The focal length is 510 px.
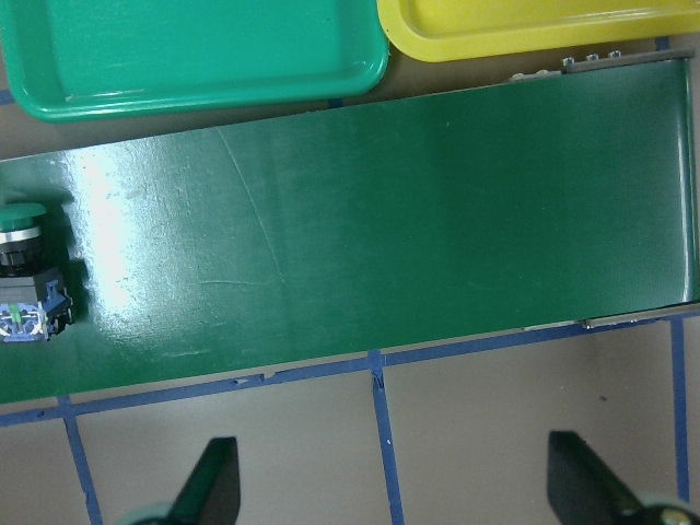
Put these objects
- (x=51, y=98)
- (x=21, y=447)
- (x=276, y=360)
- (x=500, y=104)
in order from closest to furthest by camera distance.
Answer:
1. (x=500, y=104)
2. (x=276, y=360)
3. (x=51, y=98)
4. (x=21, y=447)

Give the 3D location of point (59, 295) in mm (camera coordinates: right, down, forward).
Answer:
(-176, 20, 305)

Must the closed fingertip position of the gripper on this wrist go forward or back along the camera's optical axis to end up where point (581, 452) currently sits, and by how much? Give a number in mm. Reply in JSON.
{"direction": "back", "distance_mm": 31}

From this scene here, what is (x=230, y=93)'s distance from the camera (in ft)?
1.106

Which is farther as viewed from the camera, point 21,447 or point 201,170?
point 21,447

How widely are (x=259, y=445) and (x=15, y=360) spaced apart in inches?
7.26

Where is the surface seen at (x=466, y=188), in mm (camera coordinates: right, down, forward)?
(69, -45, 309)

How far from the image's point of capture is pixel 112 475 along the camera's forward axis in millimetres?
410

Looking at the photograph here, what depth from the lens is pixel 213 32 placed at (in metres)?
0.352

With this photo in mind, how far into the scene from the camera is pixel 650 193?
0.312 m

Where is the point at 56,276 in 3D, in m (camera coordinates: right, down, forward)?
(-0.178, 0.008, 0.305)

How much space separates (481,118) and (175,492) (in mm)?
368

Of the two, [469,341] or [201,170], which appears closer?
[201,170]

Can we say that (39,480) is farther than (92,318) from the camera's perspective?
Yes

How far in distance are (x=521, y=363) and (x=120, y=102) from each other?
34.7 centimetres

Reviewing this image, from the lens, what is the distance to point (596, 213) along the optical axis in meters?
0.313

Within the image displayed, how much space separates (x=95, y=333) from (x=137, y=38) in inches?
7.97

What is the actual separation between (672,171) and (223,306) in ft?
0.945

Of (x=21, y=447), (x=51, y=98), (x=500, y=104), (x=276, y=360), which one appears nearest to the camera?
(x=500, y=104)

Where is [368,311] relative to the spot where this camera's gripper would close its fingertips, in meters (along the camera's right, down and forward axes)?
(-0.002, -0.027, 0.159)

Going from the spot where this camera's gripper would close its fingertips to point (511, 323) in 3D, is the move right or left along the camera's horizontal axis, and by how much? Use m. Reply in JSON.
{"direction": "right", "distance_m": 0.089}

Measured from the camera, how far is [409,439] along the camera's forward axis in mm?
408

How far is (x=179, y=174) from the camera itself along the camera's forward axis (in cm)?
30.4

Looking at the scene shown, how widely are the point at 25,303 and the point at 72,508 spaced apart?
21.9 cm

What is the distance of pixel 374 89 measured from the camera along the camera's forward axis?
1.190ft

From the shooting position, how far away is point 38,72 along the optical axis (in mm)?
343

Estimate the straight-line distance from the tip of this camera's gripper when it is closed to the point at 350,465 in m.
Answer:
0.273
